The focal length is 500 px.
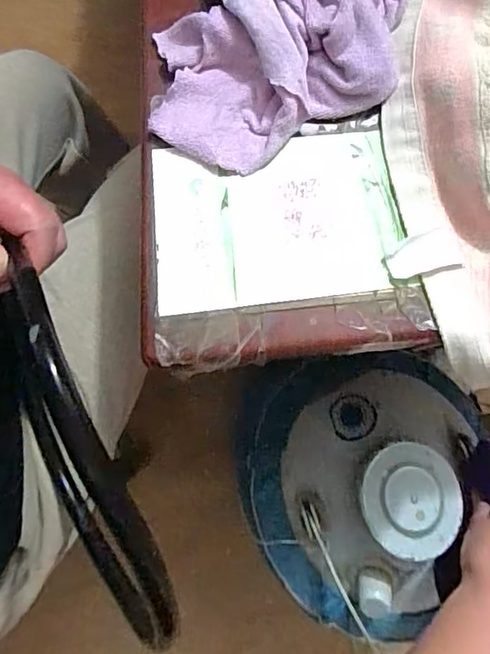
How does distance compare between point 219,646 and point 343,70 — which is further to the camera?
point 219,646

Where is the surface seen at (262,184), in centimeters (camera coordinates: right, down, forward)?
(1.1, -9.0, 29.3)

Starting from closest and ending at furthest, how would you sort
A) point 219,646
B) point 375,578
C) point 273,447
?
point 375,578 → point 273,447 → point 219,646

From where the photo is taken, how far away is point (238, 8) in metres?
0.266

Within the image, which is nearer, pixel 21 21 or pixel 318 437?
pixel 318 437

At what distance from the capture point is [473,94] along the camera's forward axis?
0.839 feet

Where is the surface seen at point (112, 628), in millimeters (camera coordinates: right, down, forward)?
(-204, 432, 999)

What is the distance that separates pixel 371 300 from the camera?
290mm

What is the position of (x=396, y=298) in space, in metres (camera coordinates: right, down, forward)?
(0.087, -0.022, 0.290)

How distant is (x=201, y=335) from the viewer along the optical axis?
0.286m

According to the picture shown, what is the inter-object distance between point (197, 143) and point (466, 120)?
0.523ft

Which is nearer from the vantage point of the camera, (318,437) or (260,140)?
(260,140)

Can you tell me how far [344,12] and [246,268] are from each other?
0.547ft

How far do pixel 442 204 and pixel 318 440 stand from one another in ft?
1.108

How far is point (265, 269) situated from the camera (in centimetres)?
28.9

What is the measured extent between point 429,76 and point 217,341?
0.201 meters

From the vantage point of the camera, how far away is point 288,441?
1.919 ft

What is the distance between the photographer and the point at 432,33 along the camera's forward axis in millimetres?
276

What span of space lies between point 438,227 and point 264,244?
10.3 cm

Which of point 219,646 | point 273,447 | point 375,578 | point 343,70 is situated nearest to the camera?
point 343,70

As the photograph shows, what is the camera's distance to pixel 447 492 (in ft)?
1.637

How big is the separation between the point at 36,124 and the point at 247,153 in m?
0.400

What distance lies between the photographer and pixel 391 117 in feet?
0.954
